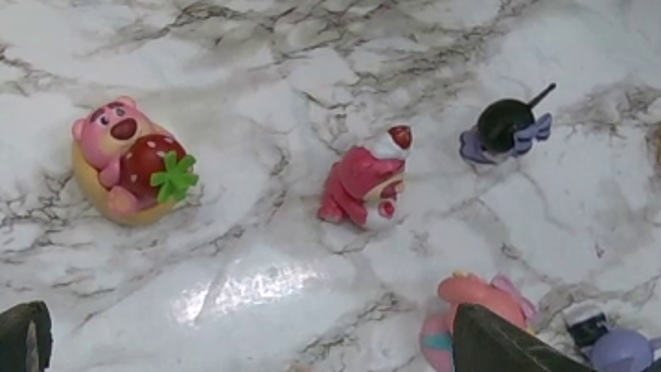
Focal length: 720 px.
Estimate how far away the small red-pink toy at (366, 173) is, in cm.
38.1
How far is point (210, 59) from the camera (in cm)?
41.8
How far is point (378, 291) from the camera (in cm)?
40.6
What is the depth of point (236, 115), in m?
0.412
